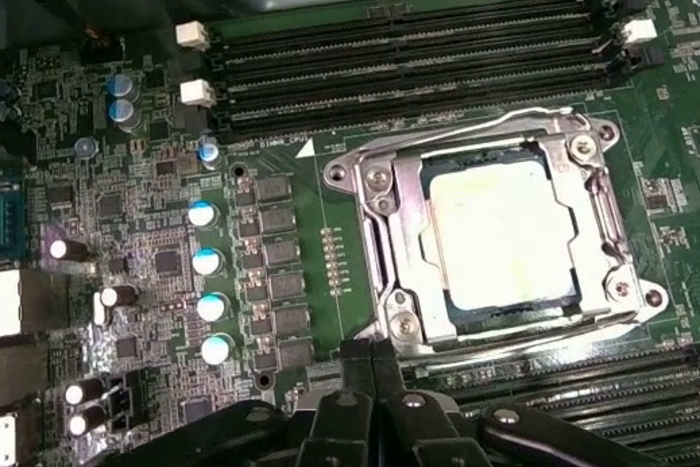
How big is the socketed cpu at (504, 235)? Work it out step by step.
Actual span: about 4.4 cm
Endpoints: (492, 163), (516, 304)
Apparent span = sqrt((516 - 492)^2 + (304 - 163)^2) = 143 px
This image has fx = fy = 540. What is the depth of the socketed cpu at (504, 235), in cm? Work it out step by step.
Depth = focal length * actual span / apparent span = 540 * 4.4 / 143 = 16.6 cm
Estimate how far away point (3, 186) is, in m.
0.171
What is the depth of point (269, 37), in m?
0.187
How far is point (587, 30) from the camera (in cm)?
18.9
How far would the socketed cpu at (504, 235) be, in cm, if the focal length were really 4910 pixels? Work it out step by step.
Depth = focal length * actual span / apparent span = 4910 * 4.4 / 143 = 151.1 cm
